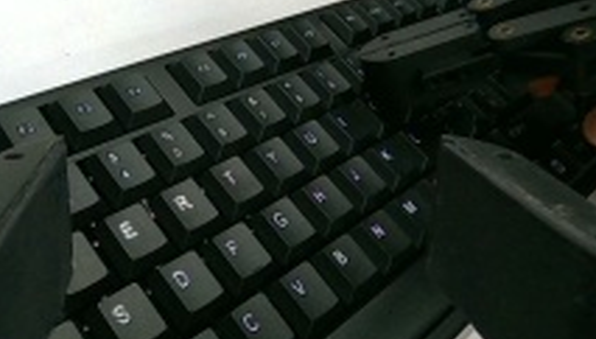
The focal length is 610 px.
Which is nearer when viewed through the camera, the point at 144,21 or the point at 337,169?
the point at 337,169

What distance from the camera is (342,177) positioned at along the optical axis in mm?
205

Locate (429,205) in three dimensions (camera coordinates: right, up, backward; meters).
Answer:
(0.043, -0.012, -0.215)

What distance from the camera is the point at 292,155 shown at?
19.9cm

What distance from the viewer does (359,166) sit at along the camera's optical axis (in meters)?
0.211

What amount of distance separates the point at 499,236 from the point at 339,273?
9.4 centimetres

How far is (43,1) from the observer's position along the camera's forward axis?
0.226 m

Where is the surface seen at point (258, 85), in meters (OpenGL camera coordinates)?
(-0.015, 0.030, -0.219)

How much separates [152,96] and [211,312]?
0.230 feet

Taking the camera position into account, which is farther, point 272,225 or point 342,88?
point 342,88

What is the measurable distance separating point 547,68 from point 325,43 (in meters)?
0.080

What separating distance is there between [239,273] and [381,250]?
5.0cm

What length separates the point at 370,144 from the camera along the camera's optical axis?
0.748ft

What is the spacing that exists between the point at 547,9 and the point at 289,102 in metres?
0.095

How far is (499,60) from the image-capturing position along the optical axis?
21.0cm

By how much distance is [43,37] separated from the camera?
0.702ft

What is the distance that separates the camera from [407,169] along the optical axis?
0.724ft

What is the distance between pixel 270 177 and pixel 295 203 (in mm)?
11

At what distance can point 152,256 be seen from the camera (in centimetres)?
15.7

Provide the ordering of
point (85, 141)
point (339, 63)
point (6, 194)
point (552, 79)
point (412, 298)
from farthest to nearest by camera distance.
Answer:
point (339, 63)
point (552, 79)
point (412, 298)
point (85, 141)
point (6, 194)

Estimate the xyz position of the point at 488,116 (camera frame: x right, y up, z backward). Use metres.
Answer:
(0.077, 0.022, -0.265)

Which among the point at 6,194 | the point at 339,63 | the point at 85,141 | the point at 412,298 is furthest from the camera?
the point at 339,63

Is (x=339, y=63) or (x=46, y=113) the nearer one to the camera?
(x=46, y=113)
